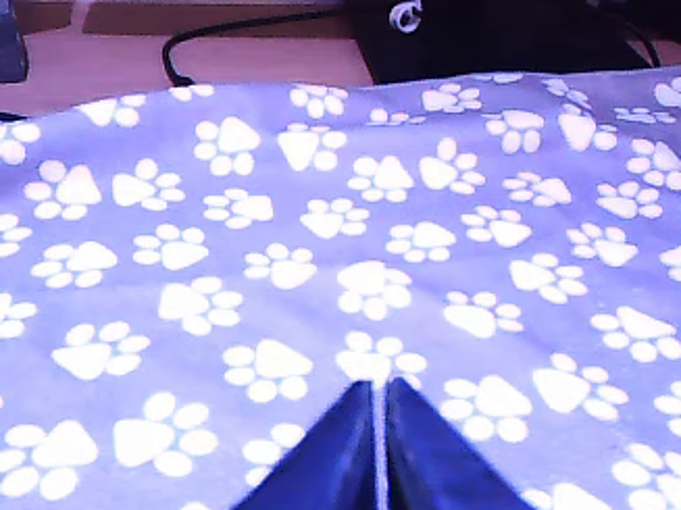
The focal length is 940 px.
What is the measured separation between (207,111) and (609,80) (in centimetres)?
24.2

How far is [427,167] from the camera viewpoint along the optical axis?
46.1 cm

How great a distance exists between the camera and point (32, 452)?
0.299 metres

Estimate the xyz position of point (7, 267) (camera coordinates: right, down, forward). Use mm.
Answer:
(-132, 5, 375)

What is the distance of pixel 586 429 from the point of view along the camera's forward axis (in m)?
0.327

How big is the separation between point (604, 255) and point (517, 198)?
0.053m

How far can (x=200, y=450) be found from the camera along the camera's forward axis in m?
0.305

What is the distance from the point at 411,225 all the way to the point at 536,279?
6.2 cm

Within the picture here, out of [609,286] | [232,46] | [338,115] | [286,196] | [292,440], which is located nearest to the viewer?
[292,440]

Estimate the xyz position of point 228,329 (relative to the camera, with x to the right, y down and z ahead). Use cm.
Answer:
(-4.2, 2.8, 35.5)

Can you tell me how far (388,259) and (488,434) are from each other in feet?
0.336

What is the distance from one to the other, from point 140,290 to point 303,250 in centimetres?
7.1

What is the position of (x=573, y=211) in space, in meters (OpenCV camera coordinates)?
(0.111, -0.021, 0.446)

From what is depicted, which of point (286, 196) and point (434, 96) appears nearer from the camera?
point (286, 196)

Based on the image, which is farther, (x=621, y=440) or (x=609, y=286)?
(x=609, y=286)

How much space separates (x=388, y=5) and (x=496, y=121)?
18.9 centimetres

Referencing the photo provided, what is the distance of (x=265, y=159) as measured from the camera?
453 millimetres

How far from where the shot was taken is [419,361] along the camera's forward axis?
349 mm

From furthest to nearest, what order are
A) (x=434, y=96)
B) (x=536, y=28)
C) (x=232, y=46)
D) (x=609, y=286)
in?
(x=536, y=28)
(x=232, y=46)
(x=434, y=96)
(x=609, y=286)

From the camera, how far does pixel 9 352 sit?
0.335 meters

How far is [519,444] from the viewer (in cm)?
31.9

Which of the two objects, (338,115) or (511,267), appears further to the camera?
(338,115)

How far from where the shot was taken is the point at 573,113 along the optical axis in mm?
493
